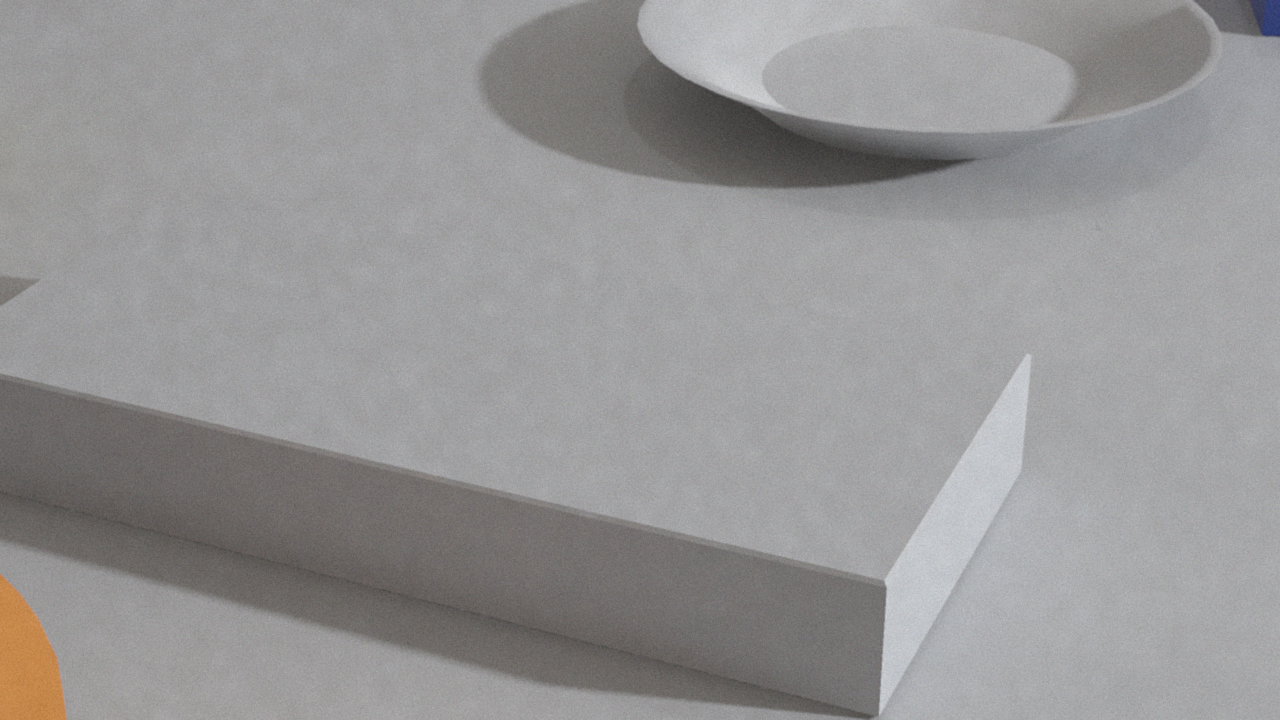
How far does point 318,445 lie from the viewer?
0.444 meters

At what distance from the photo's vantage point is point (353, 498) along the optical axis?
0.444 meters

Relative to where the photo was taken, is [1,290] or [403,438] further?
[1,290]

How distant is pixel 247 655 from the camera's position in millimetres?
433

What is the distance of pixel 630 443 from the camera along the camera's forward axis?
445 millimetres

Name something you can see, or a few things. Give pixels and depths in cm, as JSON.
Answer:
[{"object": "plate", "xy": [936, 66], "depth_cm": 69.6}]

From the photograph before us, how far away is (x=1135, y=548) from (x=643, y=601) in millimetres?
107

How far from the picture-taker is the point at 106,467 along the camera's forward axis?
468mm

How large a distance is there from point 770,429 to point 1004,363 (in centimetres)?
5.6

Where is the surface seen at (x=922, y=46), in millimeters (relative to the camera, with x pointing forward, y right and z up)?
(712, 87, 96)

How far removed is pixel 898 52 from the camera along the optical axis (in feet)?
2.320

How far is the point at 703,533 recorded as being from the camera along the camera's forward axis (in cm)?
41.6

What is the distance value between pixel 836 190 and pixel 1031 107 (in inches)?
3.08

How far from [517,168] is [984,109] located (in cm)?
13.7

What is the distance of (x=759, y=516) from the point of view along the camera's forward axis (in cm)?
42.1

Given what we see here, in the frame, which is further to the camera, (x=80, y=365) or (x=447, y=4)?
(x=447, y=4)

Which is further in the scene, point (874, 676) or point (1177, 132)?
point (1177, 132)

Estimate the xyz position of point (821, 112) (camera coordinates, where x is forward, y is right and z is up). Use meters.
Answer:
(0.663, 0.052, 0.071)
